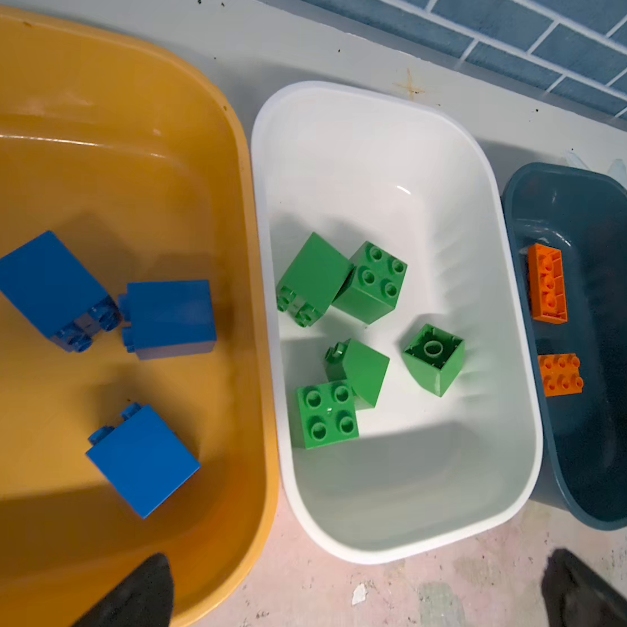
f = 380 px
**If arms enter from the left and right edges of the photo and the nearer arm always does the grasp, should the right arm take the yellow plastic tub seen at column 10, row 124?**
No

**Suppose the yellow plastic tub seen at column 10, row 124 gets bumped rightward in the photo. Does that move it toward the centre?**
Yes

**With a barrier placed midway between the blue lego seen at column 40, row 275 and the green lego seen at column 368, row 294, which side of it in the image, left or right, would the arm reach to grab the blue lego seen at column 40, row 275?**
Left

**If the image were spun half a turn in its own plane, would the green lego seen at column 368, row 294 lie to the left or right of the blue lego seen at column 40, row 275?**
Left

